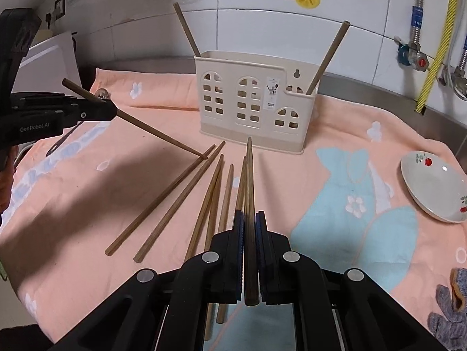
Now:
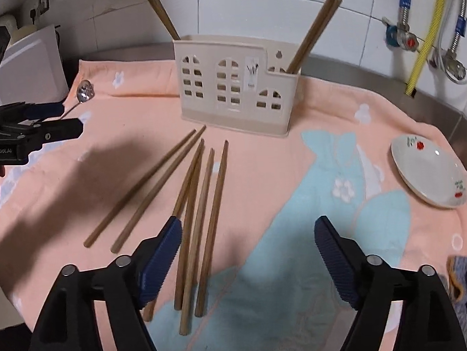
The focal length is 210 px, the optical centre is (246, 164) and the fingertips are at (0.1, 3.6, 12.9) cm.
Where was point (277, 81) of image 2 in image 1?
[295, 101]
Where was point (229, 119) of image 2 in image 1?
[247, 136]
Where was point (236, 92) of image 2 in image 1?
[255, 111]
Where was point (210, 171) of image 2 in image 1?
[230, 185]
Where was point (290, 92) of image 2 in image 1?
[307, 112]
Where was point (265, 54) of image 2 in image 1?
[285, 74]
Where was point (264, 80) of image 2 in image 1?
[283, 100]
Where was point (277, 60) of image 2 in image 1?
[295, 79]
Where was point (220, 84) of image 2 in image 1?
[241, 101]
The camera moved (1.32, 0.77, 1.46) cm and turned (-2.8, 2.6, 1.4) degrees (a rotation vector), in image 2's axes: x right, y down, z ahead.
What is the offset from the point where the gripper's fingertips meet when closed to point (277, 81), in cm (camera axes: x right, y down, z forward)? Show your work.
In image 1: (295, 101)
Lens distortion: small
With the camera's turn undone = (295, 101) rotated by (2.8, -2.6, -1.4) degrees = (284, 89)
Disparity in y = 89 - 81 = 8 px, too small to triangulate
Estimated depth ≈ 27.2 cm
Right of the camera ≈ 4.2 cm
Down from the camera ≈ -11.4 cm
Offset = (right, down, depth) - fingertips = (4.2, -11.4, 27.2) - (0.1, 3.6, 12.9) = (4.1, -15.0, 14.3) cm
Between the fingers? no
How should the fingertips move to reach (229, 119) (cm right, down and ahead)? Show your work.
In image 1: (247, 136)
Lens distortion: small
With the camera's turn undone = (247, 136) rotated by (2.8, -2.6, -1.4) degrees = (237, 126)
Disparity in x = 237 - 229 = 8 px, too small to triangulate
Estimated depth ≈ 33.2 cm
Right of the camera = (x - centre x) × depth / focal length = (229 - 246) × 33.2 / 210 = -2.7 cm
Down from the camera = (y - centre y) × depth / focal length = (119 - 164) × 33.2 / 210 = -7.1 cm
Offset = (right, down, depth) - fingertips = (-2.7, -7.1, 33.2) - (0.1, 3.6, 12.9) = (-2.8, -10.7, 20.3) cm
Between the fingers? no
